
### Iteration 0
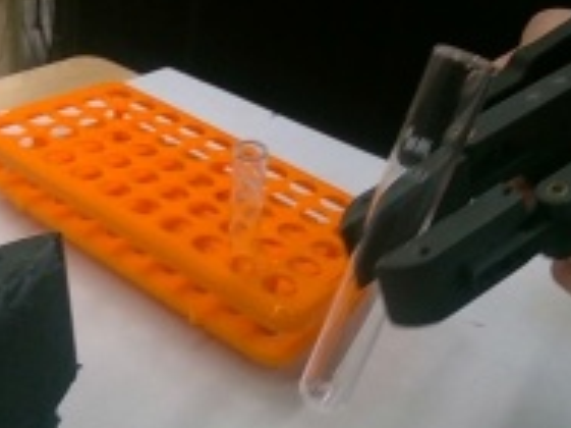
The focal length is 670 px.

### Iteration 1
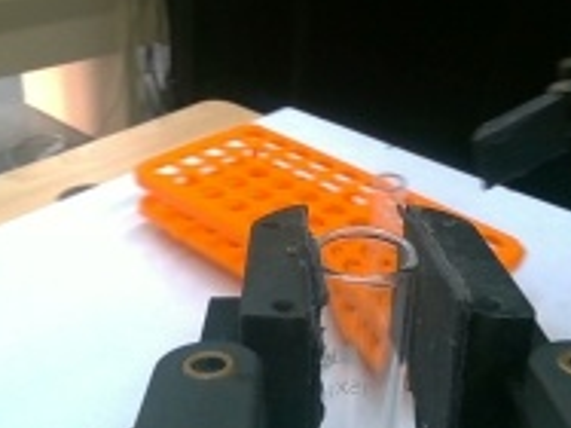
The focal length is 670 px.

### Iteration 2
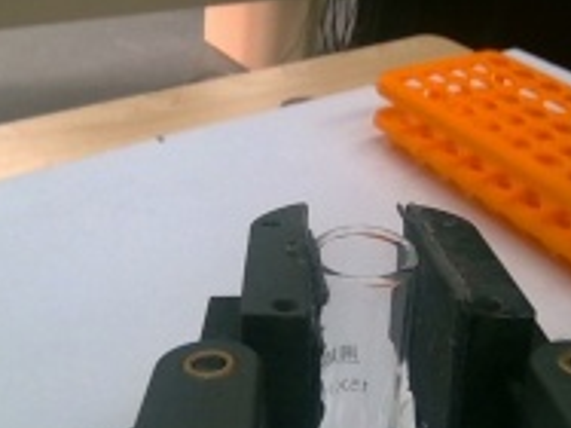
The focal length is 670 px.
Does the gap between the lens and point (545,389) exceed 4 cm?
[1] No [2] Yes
2
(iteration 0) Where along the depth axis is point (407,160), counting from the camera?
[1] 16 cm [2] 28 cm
1
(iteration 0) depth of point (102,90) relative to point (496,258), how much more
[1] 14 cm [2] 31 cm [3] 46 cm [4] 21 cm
2
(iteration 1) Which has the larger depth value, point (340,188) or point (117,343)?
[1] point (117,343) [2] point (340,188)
2
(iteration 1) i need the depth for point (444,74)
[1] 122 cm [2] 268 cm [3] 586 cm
1
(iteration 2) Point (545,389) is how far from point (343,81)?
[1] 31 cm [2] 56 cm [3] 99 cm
2
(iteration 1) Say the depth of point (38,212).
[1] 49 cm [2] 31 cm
1
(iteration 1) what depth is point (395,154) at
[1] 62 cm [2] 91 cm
1
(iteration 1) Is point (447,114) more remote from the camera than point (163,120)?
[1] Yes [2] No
1
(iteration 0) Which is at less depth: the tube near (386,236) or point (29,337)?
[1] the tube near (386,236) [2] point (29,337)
2
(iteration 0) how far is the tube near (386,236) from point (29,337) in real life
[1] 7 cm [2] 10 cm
2
